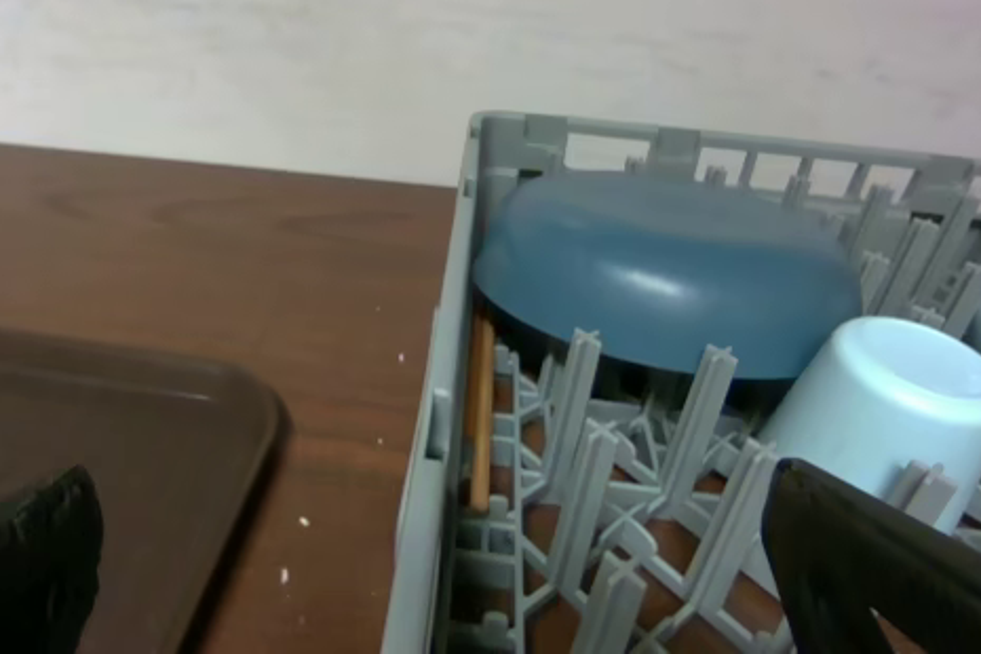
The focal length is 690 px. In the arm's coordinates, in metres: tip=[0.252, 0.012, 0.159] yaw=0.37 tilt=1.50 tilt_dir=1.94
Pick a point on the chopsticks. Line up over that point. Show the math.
Chopsticks: at (479, 412)
Where the gripper would land: below the image
Gap right in the image ≈ 0.036 m
Gap up in the image ≈ 0.189 m
Image right, in the arm's axes = (cos(yaw), sin(yaw)) = (cos(0.37), sin(0.37)) = (0.932, 0.362)
Image up, in the arm's axes = (-sin(yaw), cos(yaw)) = (-0.362, 0.932)
Move = gap right × image right + gap up × image up = 0.036 × (0.932, 0.362) + 0.189 × (-0.362, 0.932) = (-0.035, 0.189) m
Goal = tip + move = (0.252, 0.012) + (-0.035, 0.189) = (0.217, 0.201) m
Length of the move = √((-0.035)² + 0.189²) = 0.192 m
Lined up to begin with (within 0.02 m)? 0.192 ≥ 0.02, so no
